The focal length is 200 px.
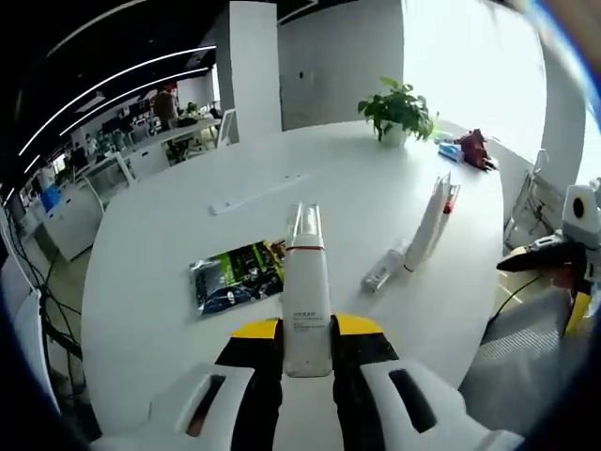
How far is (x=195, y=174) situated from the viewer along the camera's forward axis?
67.4cm

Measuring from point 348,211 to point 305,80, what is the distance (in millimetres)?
3230

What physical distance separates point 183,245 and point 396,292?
1.377ft

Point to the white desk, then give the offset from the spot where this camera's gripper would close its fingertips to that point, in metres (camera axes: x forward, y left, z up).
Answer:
(169, 244), offset (0.248, 0.301, 0.007)

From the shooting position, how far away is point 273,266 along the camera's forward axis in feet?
1.07

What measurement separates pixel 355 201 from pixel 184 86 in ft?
19.77

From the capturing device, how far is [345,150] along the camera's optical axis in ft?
2.56

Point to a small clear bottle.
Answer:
(382,270)

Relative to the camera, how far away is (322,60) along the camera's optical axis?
88.61 inches

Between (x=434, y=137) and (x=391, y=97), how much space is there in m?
0.70

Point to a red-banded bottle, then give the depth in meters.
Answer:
(449, 209), 0.229 meters

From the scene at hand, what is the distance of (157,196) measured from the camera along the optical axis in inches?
22.02

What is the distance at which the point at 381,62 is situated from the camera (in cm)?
170.9

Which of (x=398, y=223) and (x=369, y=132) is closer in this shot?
(x=398, y=223)

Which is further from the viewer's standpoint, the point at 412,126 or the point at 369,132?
the point at 369,132

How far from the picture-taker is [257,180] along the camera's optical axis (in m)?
0.58

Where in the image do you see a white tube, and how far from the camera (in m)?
(428, 225), 0.211 m

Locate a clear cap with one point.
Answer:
[305,226]

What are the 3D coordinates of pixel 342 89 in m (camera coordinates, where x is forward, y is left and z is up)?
(2.333, -0.542, 1.942)

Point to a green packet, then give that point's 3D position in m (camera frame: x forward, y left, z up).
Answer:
(237, 275), at (0.309, 0.111, -0.083)

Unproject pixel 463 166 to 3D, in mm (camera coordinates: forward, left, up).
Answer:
(730, -800, 295)

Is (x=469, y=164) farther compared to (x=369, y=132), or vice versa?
(x=369, y=132)

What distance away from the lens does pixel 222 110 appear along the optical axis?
8.104ft
